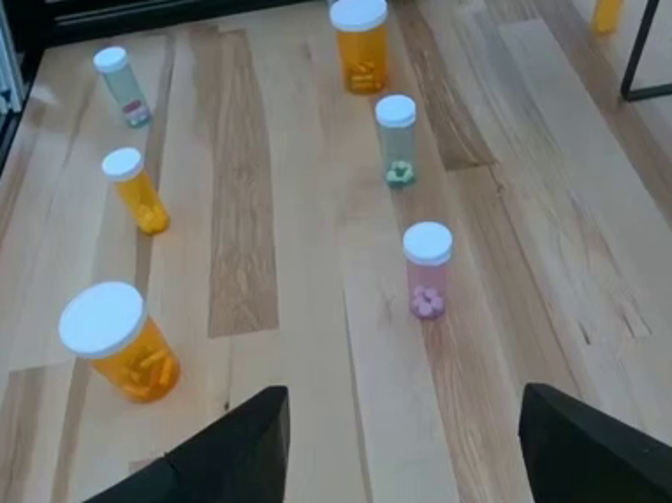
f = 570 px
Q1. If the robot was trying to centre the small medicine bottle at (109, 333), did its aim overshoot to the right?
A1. yes

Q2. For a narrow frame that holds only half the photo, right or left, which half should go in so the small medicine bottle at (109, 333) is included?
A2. left

